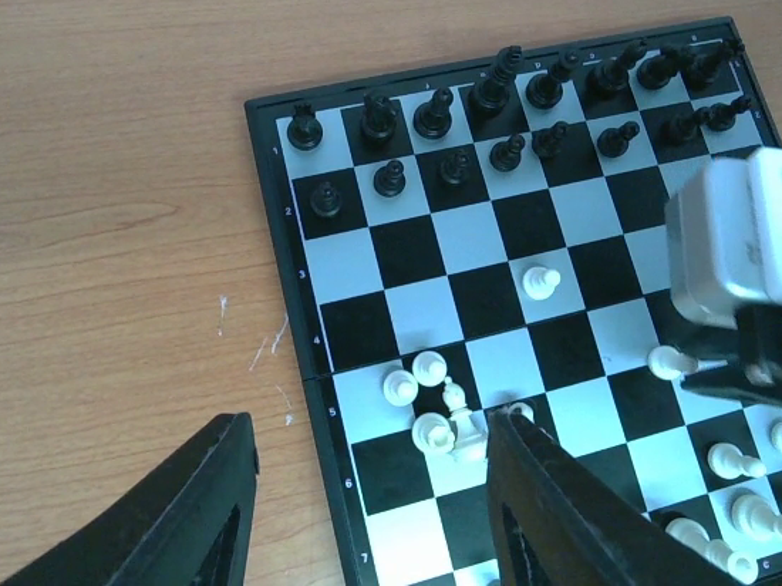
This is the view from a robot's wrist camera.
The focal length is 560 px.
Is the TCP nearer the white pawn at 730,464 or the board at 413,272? the board
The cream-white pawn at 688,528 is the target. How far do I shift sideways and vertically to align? right 0.142 meters, down 0.146 meters
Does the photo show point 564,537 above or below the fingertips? below
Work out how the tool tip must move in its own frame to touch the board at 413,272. right 0.019 meters, down 0.052 meters, forward 0.167 meters
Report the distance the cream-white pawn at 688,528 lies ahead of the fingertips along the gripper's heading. about 0.100 meters
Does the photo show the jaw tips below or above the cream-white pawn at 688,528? above
